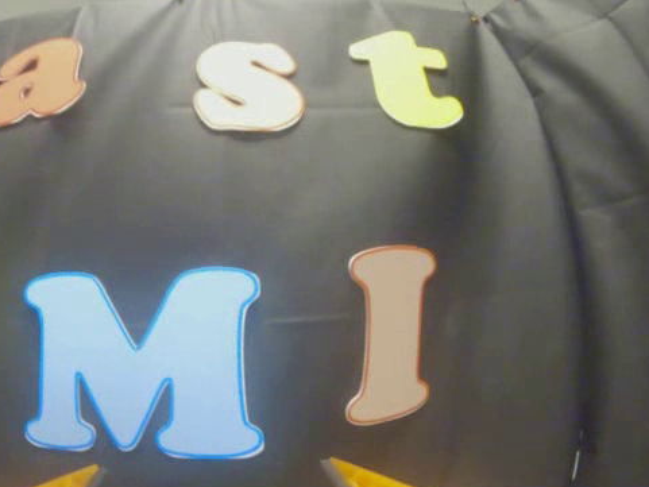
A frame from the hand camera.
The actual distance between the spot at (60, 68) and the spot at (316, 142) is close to 0.611 metres.
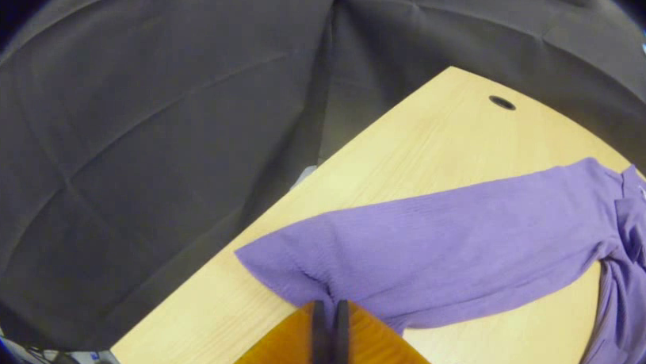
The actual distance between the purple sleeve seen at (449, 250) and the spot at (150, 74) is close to 0.618 metres.
